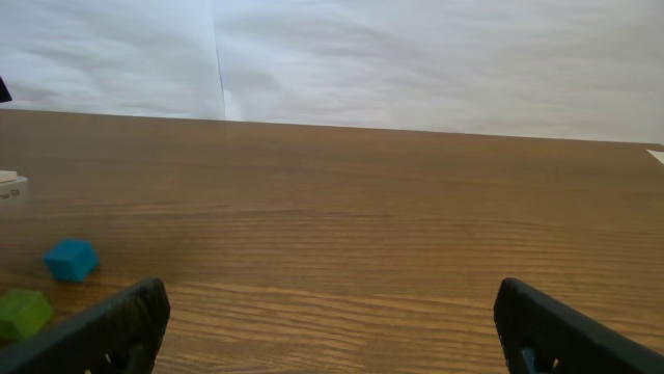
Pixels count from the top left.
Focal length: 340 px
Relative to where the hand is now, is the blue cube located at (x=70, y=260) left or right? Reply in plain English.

The blue cube located at (x=70, y=260) lies to the gripper's left.

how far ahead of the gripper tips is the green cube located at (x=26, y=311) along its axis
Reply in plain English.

Along the gripper's pointing direction, the green cube located at (x=26, y=311) lies ahead of the fingertips by 10.4 cm.

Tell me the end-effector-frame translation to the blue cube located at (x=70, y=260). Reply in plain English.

Measured from the fingertips in the gripper frame, the blue cube located at (x=70, y=260) lies 23.7 cm to the left, 12.4 cm down and 15.9 cm forward.

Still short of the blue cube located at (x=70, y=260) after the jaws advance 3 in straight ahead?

Yep.

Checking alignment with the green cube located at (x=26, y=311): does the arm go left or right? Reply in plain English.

Measured against the claw, the green cube located at (x=26, y=311) lies left.

